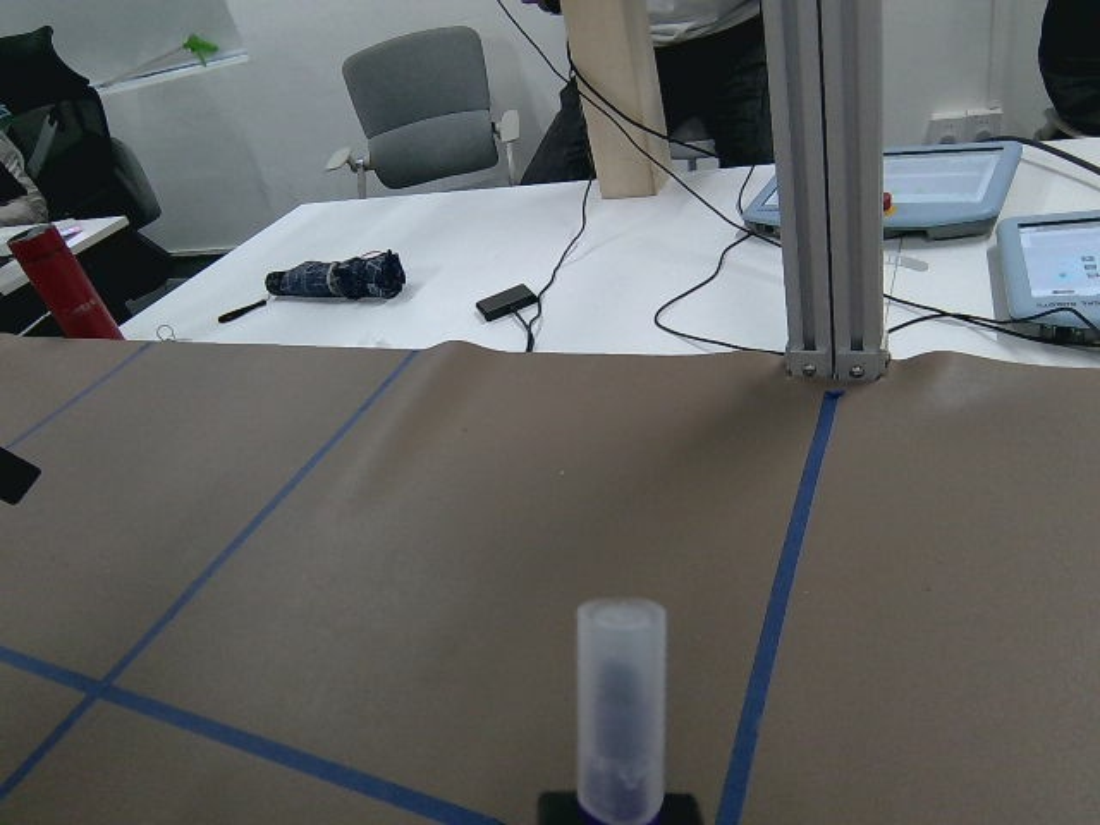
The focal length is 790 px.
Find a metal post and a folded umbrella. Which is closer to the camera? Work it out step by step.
Metal post: pixel (832, 191), depth ≈ 50.2 cm
Folded umbrella: pixel (336, 275), depth ≈ 118.8 cm
Depths: 50.2 < 118.8
Answer: metal post
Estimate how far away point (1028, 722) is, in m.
0.35
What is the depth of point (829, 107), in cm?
47.3
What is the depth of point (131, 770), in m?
0.45
